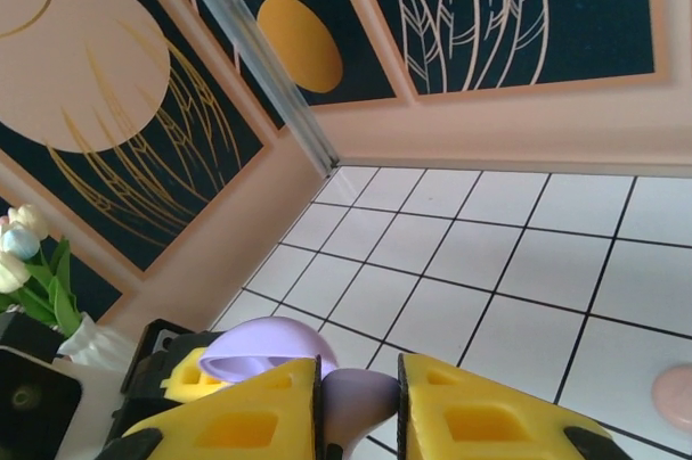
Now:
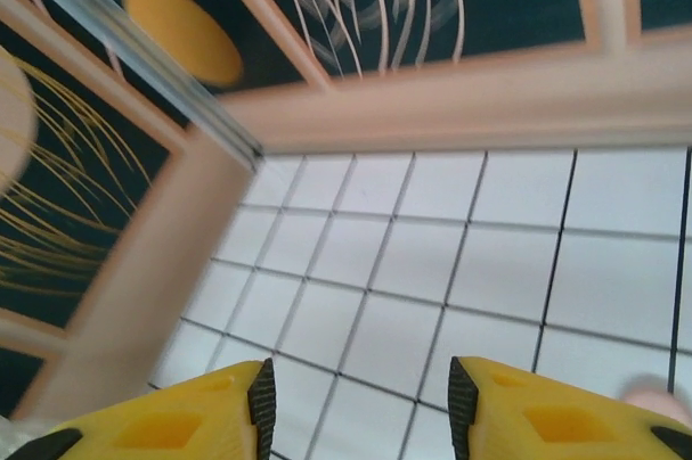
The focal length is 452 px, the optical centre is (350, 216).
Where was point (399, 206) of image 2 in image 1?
[462, 212]
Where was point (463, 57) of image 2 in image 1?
[539, 82]
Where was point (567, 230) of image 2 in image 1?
[619, 240]
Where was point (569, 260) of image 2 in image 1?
[619, 263]
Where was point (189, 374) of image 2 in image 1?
[241, 333]
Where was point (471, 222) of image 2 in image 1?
[528, 228]
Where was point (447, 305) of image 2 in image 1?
[496, 293]
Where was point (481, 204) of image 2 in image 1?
[539, 214]
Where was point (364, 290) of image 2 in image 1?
[419, 276]
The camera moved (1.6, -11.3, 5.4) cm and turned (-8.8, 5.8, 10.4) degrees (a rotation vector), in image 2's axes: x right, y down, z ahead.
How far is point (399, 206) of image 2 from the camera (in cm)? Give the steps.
In image 1: (462, 212)
Lens distortion: small
Without the rotation = (462, 212) rotated by (8.8, -5.8, -10.4) degrees = (407, 127)
Shift in y = 127 - 206 = -79 px
Pixels from centre = 127 - 216 = -89 px
Depth = (focal length * move down - pixels from centre * move ahead) / shift = (452 * (-11.3) - (-89) * 5.4) / (-79) = (-5107.6 - (-480.6)) / (-79) = -4627 / (-79) = 58.6 cm
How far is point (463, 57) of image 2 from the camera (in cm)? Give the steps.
In image 1: (539, 82)
Lens distortion: small
Without the rotation = (539, 82) rotated by (8.8, -5.8, -10.4) degrees = (464, -21)
Shift in y = -21 - 57 = -78 px
Pixels from centre = -21 - 216 = -237 px
Depth = (focal length * move down - pixels from centre * move ahead) / shift = (452 * (-11.3) - (-237) * 5.4) / (-78) = (-5107.6 - (-1279.8)) / (-78) = -3827.8 / (-78) = 49.1 cm
